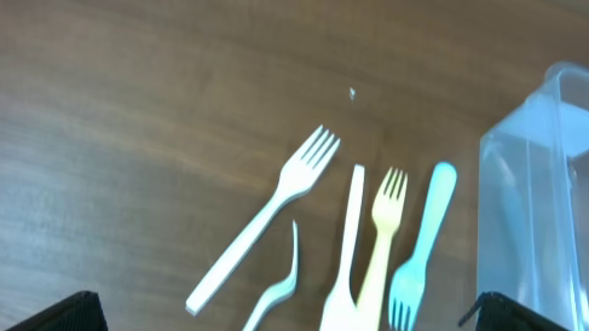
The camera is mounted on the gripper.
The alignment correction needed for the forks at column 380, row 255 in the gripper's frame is 0.069 meters to the right and 0.120 meters down.
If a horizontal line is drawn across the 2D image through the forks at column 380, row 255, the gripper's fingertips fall below it.
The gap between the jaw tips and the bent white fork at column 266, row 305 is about 0.187 meters.
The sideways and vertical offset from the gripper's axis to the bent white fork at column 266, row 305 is 0.017 meters to the left and 0.131 meters down.
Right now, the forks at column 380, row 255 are 0.223 meters from the gripper tips.
